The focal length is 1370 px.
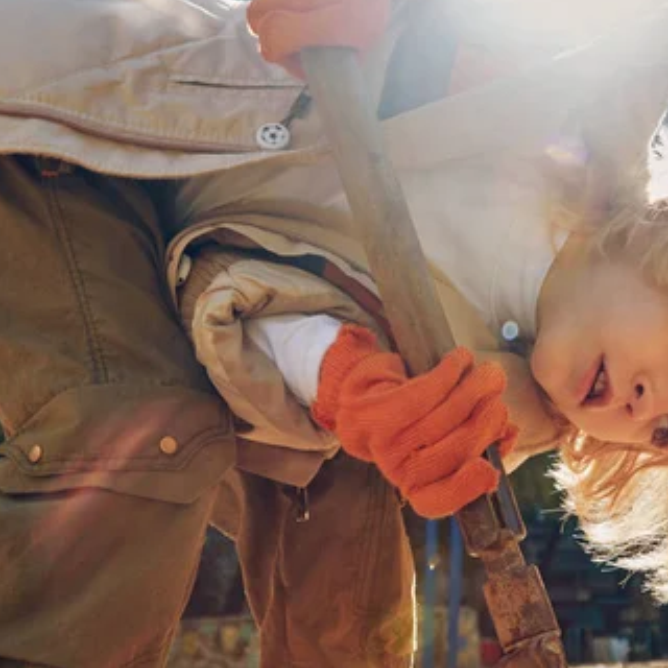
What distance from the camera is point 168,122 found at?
2042mm

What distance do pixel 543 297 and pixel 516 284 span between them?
0.15 ft

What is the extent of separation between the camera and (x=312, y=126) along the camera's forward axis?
2.04 metres

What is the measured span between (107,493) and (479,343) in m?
0.62

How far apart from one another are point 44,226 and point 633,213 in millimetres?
876

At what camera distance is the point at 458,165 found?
2.13 meters

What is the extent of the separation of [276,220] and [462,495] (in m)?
0.56

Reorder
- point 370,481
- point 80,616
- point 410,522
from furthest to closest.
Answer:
1. point 410,522
2. point 370,481
3. point 80,616

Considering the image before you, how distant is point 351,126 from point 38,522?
2.24 feet

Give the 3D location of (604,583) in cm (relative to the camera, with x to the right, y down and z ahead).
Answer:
(275, 253, 1370)

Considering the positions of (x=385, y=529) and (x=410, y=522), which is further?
(x=410, y=522)

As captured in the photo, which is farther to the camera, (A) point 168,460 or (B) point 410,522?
(B) point 410,522

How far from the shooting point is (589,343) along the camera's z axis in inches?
79.1

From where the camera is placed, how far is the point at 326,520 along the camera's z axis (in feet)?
7.53

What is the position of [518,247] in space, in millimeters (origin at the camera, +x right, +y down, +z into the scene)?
(283, -132, 2103)

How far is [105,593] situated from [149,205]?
62 centimetres

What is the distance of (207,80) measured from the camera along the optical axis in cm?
208

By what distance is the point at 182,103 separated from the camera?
2.05 metres

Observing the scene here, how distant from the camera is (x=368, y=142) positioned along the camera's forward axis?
184 centimetres

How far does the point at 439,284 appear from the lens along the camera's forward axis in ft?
6.81

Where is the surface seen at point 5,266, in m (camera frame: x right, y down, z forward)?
(-0.49, -0.10, 2.07)

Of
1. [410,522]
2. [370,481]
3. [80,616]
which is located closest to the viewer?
[80,616]
